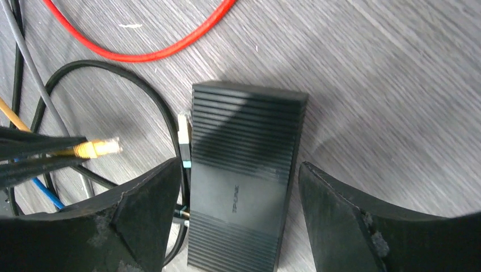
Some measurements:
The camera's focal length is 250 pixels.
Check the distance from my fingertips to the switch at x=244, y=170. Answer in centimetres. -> 0.6
